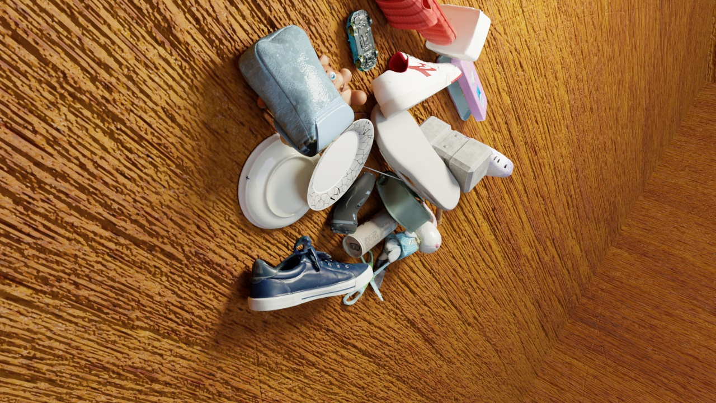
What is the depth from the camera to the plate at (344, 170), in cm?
92.9
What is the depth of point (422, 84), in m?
0.967
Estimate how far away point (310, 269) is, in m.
0.940
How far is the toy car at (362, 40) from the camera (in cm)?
91.3
